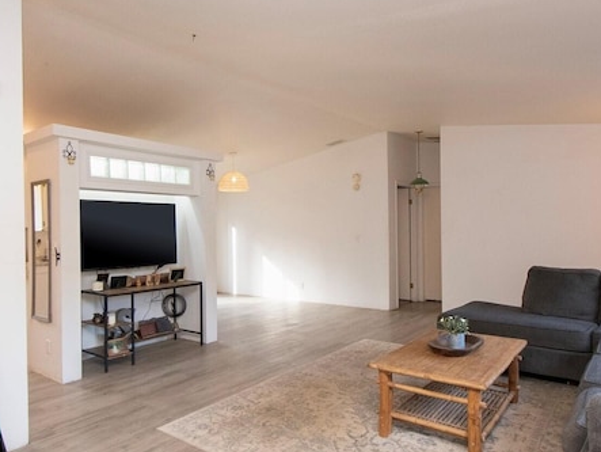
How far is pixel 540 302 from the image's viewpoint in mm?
3988

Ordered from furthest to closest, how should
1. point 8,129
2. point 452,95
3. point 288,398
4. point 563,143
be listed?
point 563,143, point 452,95, point 288,398, point 8,129

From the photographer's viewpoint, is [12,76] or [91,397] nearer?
[12,76]

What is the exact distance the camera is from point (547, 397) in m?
3.22

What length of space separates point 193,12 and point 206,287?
10.3 feet

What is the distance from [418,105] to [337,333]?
293 cm

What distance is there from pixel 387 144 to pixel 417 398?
4.70 metres

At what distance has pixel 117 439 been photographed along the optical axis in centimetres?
294

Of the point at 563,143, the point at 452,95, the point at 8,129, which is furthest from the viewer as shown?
the point at 563,143

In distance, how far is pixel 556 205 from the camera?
540 cm

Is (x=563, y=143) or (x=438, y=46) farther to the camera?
(x=563, y=143)

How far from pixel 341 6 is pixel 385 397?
2.46 meters

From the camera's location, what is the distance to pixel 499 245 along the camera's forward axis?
5775 mm

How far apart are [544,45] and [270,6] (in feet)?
6.23

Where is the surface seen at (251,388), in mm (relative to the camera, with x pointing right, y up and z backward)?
(-386, -1334, -3699)

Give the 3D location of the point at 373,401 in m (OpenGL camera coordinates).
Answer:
(0.56, -1.32, -3.29)

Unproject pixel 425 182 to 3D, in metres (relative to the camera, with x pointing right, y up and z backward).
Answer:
(1.93, 0.67, -6.69)

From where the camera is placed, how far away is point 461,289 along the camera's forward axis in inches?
237

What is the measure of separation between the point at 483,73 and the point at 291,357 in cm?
326

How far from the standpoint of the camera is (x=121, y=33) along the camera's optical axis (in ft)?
12.1

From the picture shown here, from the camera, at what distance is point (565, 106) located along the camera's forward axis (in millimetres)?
4465

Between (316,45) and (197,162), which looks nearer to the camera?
(316,45)

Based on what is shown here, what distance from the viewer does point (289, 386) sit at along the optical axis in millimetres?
3703
